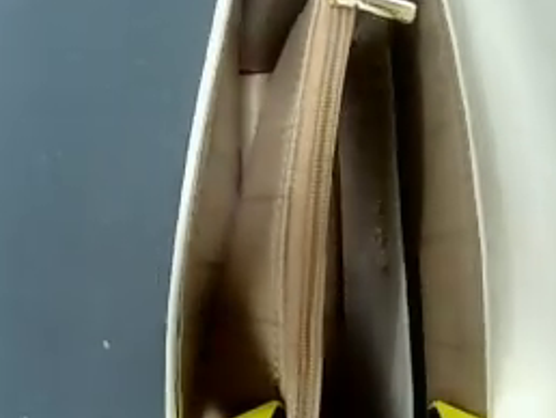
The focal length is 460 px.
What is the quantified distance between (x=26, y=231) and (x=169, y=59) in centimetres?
11.1

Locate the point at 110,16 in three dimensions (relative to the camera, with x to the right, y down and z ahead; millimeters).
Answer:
(-95, -106, 224)

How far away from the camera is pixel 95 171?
20.9cm

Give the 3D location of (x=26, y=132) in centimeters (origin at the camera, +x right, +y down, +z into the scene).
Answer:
(-13.1, -4.0, 20.8)

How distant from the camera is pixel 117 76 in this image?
0.219 metres

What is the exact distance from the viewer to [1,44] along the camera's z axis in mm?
215

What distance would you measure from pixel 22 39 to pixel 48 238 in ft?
0.376

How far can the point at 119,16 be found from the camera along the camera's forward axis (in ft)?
0.738

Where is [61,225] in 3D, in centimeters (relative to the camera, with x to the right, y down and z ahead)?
(-10.5, 0.6, 20.2)

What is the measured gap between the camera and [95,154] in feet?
0.690

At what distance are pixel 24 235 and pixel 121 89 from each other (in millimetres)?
86

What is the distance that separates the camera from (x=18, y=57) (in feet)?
0.704

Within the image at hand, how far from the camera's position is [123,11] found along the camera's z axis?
0.226m

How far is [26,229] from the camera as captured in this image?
7.86 inches

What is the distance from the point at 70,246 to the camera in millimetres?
201

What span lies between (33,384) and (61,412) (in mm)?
19
